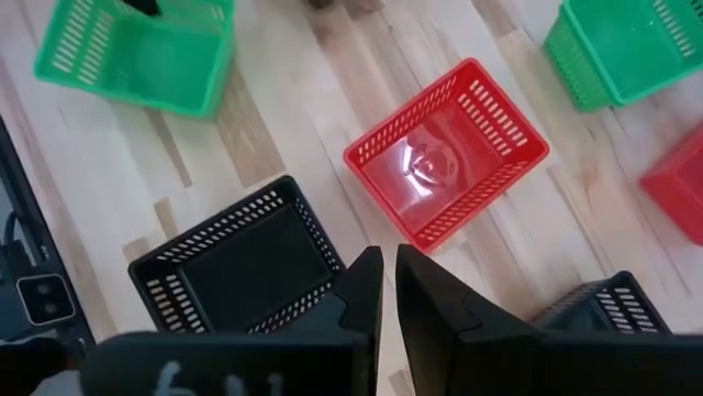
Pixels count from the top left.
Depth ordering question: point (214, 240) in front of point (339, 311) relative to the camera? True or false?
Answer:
false
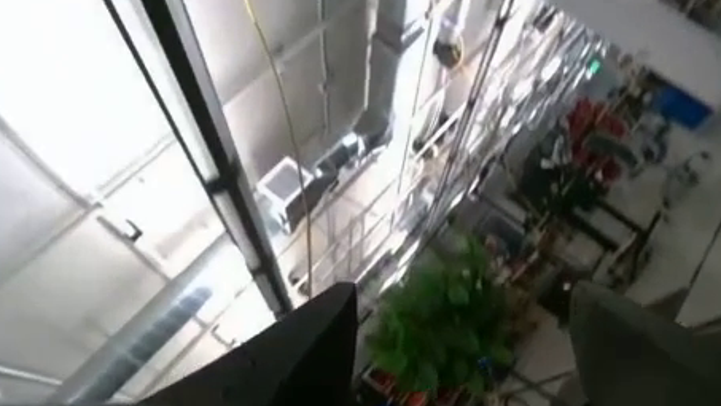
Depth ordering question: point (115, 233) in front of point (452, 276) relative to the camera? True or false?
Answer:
false
